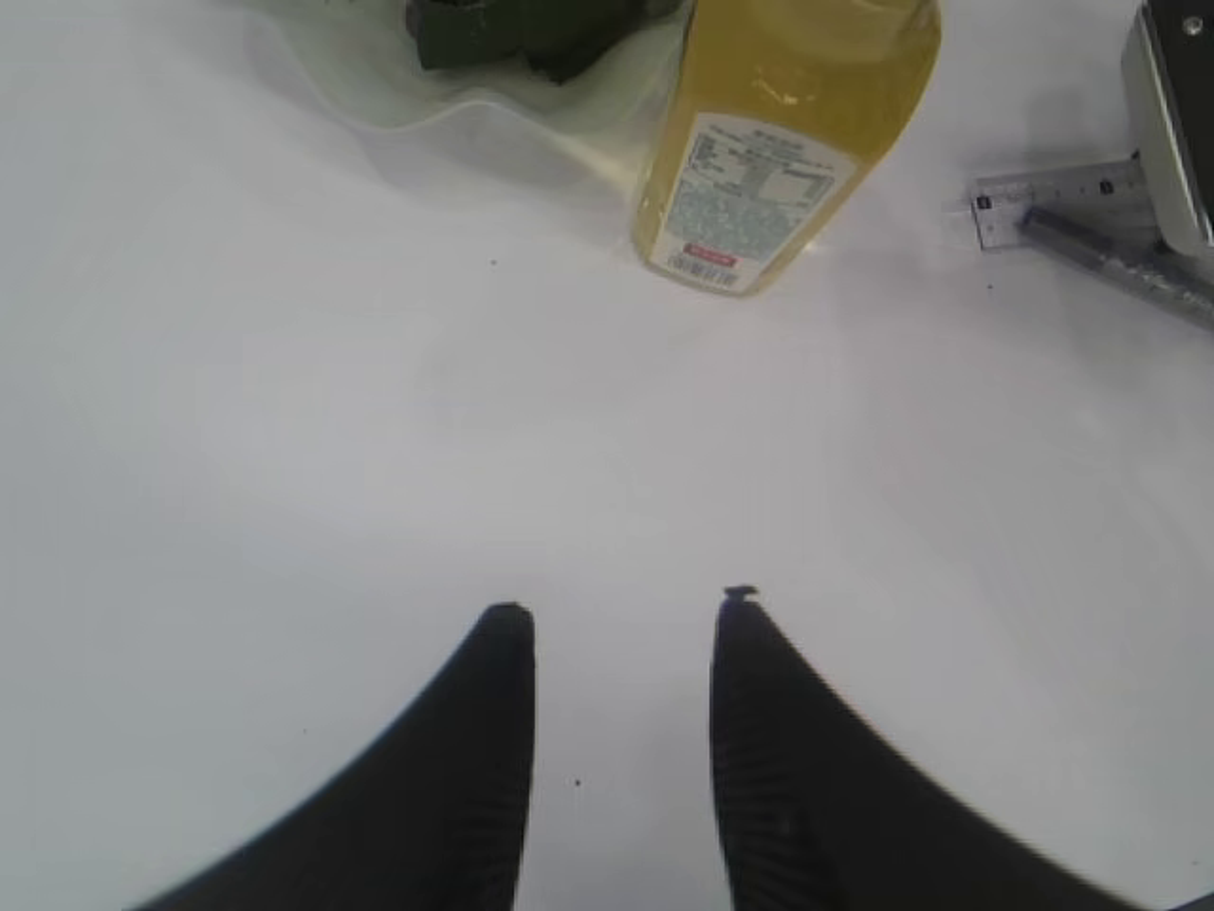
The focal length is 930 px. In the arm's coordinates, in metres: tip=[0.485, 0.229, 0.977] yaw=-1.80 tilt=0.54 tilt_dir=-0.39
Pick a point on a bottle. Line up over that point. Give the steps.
Bottle: pixel (788, 114)
Where the gripper would land: (556, 610)
Error right in the picture ≈ 0.047 m
Error up in the picture ≈ 0.121 m
Picture right, in the arm's axes = (cos(yaw), sin(yaw)) = (cos(-1.80), sin(-1.80)) = (-0.227, -0.974)
Picture up, in the arm's axes = (-sin(yaw), cos(yaw)) = (0.974, -0.227)
Move = error right * picture right + error up * picture up = 0.047 * (-0.227, -0.974) + 0.121 * (0.974, -0.227) = (0.107, -0.073) m
Goal = tip + move = (0.485, 0.229) + (0.107, -0.073) = (0.592, 0.156) m
Distance to move = sqrt(0.107^2 + (-0.073)^2) = 0.130 m
Lined up before the move (within 0.02 m)? 0.130 >= 0.02, so no
